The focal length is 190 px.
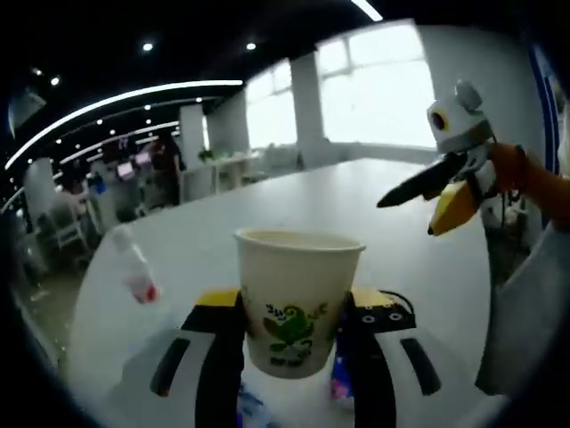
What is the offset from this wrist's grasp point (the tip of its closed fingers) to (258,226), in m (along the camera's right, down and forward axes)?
(-0.098, 0.000, 0.437)

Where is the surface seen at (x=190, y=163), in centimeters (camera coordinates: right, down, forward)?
(-287.7, -128.2, 466.9)

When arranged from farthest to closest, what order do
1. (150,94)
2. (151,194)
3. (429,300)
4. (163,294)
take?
(150,94) → (151,194) → (163,294) → (429,300)

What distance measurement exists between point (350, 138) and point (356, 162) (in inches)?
37.82

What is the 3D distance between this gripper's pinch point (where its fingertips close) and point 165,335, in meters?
0.254

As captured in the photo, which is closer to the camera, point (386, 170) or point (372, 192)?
point (372, 192)

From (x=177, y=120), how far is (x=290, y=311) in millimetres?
6339

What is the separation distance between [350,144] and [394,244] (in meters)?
2.367

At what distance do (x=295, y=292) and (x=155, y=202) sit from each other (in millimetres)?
3002

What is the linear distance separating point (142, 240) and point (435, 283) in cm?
83.7

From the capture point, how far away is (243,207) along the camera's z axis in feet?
2.447

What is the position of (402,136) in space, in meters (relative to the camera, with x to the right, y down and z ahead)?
(1.325, -0.873, 1.890)

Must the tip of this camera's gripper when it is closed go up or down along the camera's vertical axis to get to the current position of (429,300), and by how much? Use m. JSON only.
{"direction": "down", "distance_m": 0.100}

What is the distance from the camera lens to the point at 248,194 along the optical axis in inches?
36.51

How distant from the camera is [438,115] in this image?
14.3 centimetres

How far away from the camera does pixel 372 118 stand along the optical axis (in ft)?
6.873

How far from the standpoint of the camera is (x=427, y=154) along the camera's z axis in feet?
5.521

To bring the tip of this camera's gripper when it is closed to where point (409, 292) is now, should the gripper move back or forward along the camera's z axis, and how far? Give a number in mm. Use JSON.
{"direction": "forward", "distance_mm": 130}

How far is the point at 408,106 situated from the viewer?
1666 mm

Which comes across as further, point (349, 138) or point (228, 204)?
point (349, 138)

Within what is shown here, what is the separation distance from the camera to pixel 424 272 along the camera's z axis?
28.7 cm

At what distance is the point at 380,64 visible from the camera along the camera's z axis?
165.8 cm

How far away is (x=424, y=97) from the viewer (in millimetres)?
1466

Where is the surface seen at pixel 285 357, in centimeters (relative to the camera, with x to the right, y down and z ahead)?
(-0.4, 8.1, 8.1)

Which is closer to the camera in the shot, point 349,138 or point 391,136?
point 391,136

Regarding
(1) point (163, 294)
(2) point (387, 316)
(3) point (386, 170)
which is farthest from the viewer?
(3) point (386, 170)

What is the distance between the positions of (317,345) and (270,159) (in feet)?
8.847
